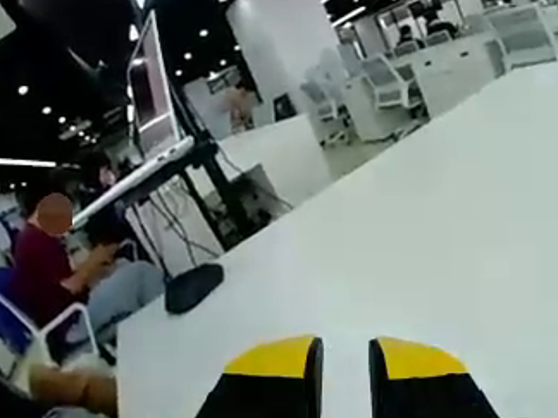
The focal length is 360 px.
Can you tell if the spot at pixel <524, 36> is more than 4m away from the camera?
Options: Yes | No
No
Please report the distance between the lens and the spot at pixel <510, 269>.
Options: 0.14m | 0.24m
0.24m
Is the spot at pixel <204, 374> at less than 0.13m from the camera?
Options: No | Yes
No
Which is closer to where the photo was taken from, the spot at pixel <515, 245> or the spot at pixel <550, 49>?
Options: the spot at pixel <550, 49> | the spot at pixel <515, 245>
the spot at pixel <515, 245>
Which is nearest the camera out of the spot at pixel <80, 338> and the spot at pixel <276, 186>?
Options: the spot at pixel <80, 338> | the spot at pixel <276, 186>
the spot at pixel <80, 338>
